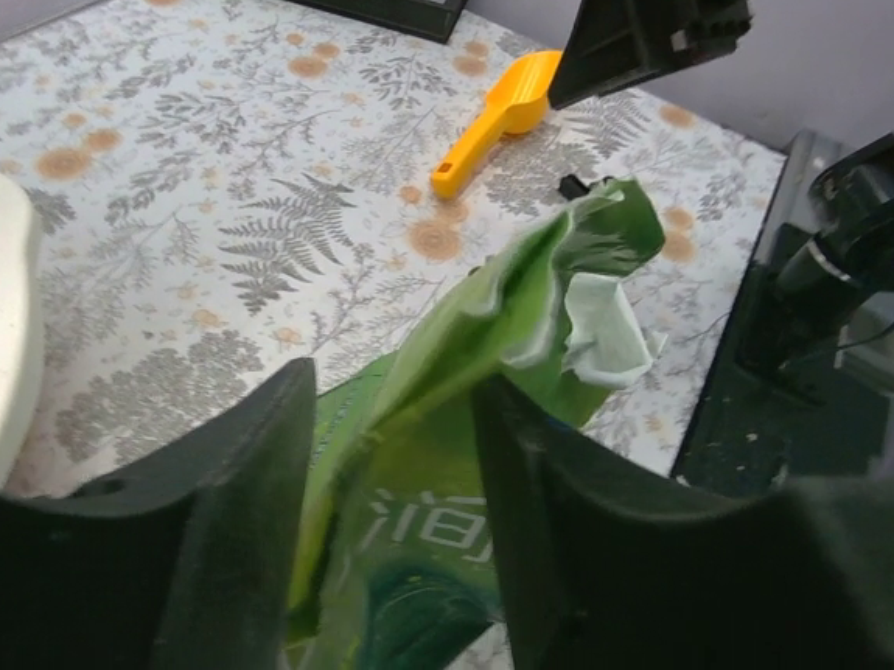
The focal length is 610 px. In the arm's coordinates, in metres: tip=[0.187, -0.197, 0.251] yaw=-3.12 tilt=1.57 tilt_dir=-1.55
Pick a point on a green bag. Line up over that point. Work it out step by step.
Green bag: pixel (397, 588)
Going straight down, the gripper lands at: (394, 376)
Offset right in the image ≈ 0.013 m
Offset up in the image ≈ -0.026 m
Image right, in the arm's axes = (cos(yaw), sin(yaw)) = (cos(-3.12), sin(-3.12)) = (-1.000, -0.022)
Image up, in the arm's axes = (-sin(yaw), cos(yaw)) = (0.022, -1.000)
Move = offset right × image right + offset up × image up = 0.013 × (-1.000, -0.022) + (-0.026) × (0.022, -1.000) = (-0.014, 0.026) m
New position = tip + move = (0.187, -0.197) + (-0.014, 0.026) = (0.173, -0.171) m
Distance to move = √((-0.014)² + 0.026²) = 0.030 m
Lined up before moving (within 0.02 m)? 0.030 ≥ 0.02, so no
